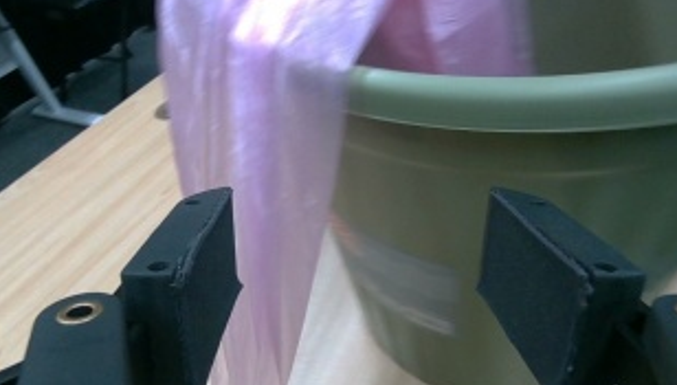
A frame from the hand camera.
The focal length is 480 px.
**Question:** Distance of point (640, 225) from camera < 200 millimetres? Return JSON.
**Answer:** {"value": true}

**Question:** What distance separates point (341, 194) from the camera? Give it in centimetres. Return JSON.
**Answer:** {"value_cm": 17.4}

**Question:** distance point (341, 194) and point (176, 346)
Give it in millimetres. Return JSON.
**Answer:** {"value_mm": 106}

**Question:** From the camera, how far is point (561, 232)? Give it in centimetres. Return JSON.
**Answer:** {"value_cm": 8.6}

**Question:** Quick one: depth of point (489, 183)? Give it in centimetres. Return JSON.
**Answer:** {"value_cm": 12.8}

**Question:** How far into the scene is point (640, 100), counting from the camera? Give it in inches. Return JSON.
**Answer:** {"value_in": 4.0}

